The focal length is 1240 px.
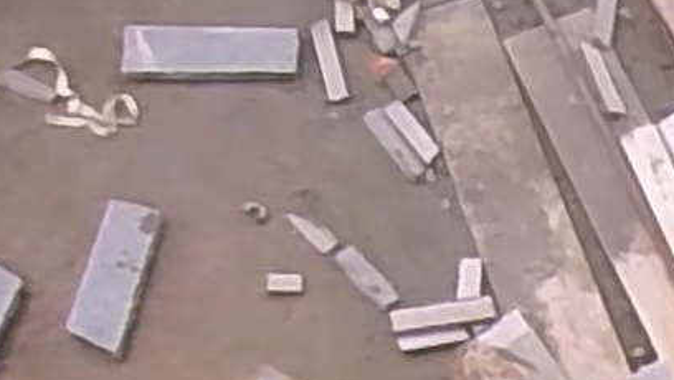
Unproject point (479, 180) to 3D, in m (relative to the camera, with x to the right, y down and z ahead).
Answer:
(0.138, -0.009, 1.191)

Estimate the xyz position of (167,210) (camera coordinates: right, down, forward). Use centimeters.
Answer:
(-16.2, 2.0, 118.9)

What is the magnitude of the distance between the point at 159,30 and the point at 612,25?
1.476 ft

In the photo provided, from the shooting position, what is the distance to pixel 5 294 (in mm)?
1152

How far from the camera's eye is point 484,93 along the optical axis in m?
1.21

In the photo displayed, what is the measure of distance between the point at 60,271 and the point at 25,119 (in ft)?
0.51

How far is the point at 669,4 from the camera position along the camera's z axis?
4.020 feet

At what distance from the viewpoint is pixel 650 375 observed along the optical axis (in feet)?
3.65

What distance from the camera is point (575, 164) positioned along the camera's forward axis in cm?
118.1

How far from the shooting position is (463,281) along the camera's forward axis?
1160mm

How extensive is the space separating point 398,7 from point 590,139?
230 millimetres

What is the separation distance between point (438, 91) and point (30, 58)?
0.40 metres

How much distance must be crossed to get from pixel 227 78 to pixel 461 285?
30.2cm

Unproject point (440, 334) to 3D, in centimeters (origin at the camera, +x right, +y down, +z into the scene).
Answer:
(9.5, 13.3, 113.9)

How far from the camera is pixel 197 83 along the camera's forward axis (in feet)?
3.97

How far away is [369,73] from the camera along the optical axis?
47.88 inches

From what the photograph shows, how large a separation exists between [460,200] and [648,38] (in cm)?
25.5

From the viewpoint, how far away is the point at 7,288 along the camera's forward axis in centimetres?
115.9
